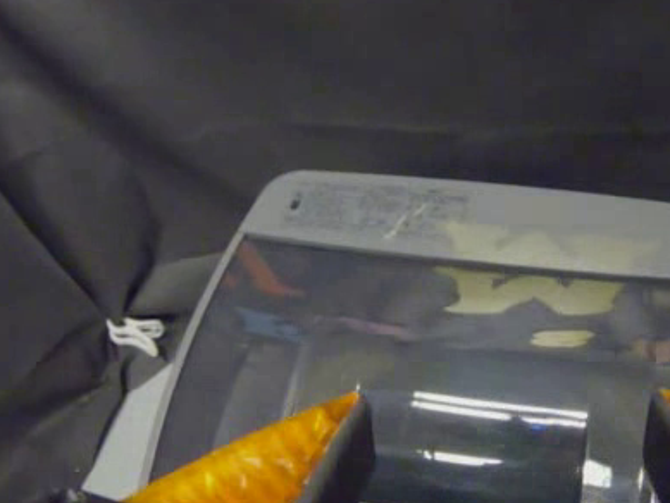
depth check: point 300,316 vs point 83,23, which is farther Point 83,23
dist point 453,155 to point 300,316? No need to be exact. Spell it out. Forty-three centimetres
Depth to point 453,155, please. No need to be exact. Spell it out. Seventy centimetres
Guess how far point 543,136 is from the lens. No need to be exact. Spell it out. Sixty-three centimetres
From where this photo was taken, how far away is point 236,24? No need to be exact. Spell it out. Fifty-nine centimetres
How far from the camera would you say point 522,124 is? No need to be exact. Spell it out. Sixty-two centimetres
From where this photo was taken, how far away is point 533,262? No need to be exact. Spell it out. Thirty-one centimetres
